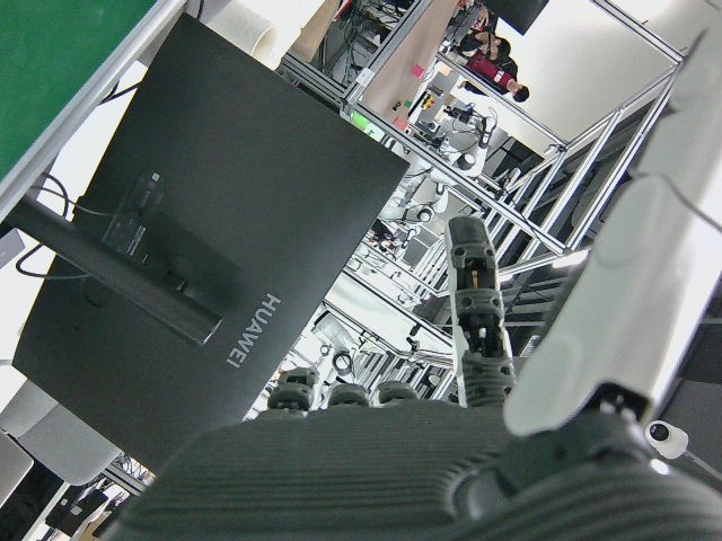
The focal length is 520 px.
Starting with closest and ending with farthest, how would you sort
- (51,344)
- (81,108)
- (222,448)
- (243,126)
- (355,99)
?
(222,448) → (81,108) → (243,126) → (51,344) → (355,99)

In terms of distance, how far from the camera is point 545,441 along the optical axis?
78 mm

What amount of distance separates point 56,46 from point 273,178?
1.281ft

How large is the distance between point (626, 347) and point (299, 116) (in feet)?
1.817

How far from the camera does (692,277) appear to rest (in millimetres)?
74

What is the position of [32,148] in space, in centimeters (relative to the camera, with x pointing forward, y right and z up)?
(22.8, -14.5, 5.5)

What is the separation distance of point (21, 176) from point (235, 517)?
217mm

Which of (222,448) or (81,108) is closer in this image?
(222,448)

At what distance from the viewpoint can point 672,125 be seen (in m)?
0.081

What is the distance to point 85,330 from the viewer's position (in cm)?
68.3

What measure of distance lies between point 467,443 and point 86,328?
705 millimetres

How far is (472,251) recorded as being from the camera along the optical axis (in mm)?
198

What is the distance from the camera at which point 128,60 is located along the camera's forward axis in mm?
247

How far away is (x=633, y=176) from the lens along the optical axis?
0.083m

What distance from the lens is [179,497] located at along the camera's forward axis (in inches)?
3.27

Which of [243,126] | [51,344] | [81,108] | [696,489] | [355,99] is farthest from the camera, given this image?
[355,99]

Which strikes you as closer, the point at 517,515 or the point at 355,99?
the point at 517,515

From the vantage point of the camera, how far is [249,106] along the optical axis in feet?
1.934

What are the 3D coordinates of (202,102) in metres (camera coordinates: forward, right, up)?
(0.598, -0.183, 0.197)

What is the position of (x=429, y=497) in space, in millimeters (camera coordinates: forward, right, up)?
(80, 10, -34)

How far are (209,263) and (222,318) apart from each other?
69 mm

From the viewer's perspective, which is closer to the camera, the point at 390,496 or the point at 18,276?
the point at 390,496
